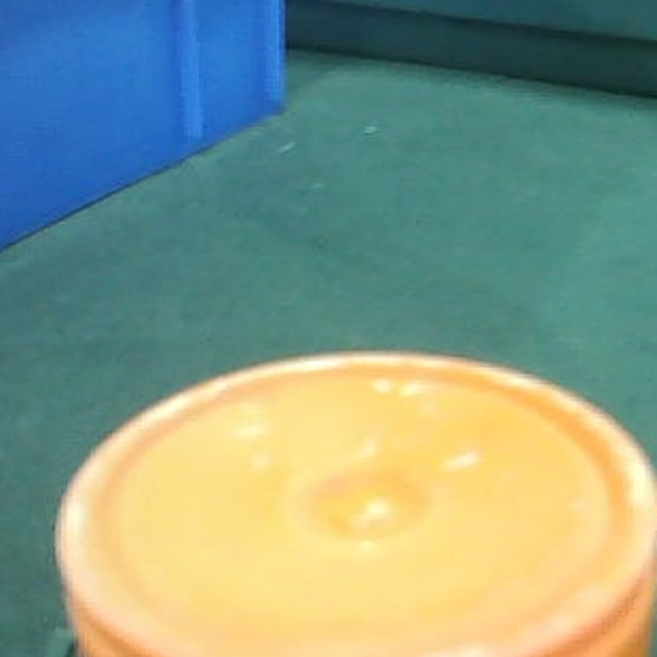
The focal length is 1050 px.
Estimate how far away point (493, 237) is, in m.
0.586
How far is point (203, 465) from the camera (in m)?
0.082
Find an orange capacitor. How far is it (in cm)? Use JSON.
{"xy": [362, 577], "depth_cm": 6.9}
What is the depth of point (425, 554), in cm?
7.1
